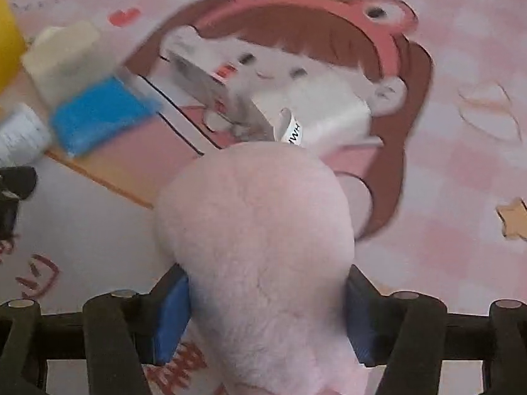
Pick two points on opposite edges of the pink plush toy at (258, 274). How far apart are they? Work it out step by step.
Actual span ≈ 4.2 cm
Edge pixels: (189, 280), (350, 267)
Apparent span = √((350 − 189)² + (280 − 267)²) = 162 px
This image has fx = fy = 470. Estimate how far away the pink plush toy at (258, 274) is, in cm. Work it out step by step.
Distance from the camera = focal length × actual span ÷ apparent span = 470 × 4.2 ÷ 162 = 12.2 cm
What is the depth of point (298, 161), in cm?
13.5
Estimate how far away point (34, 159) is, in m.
0.256
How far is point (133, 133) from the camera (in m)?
0.270
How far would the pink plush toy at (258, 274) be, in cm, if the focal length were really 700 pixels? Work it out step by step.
Distance from the camera = focal length × actual span ÷ apparent span = 700 × 4.2 ÷ 162 = 18.1 cm
